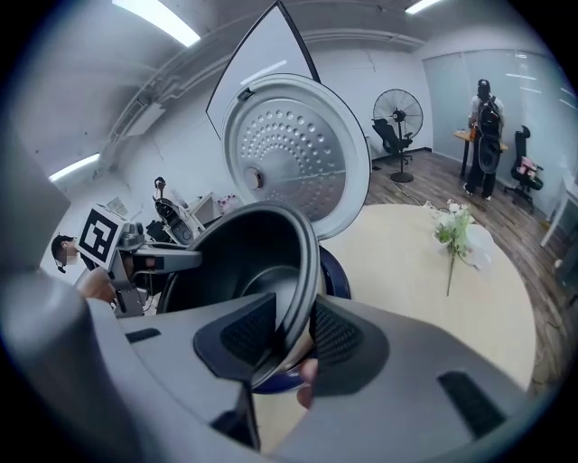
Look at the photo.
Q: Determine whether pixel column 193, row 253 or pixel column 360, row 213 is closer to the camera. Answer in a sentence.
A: The nearer to the camera, of pixel column 193, row 253 and pixel column 360, row 213, is pixel column 193, row 253.
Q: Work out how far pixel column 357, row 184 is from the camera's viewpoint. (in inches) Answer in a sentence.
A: Pixel column 357, row 184 is at a depth of 5.8 in.
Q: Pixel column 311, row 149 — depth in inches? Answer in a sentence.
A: The depth at pixel column 311, row 149 is 6.3 in.
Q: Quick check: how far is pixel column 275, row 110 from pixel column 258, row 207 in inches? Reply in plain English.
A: Straight-line distance, pixel column 275, row 110 to pixel column 258, row 207: 5.1 in.
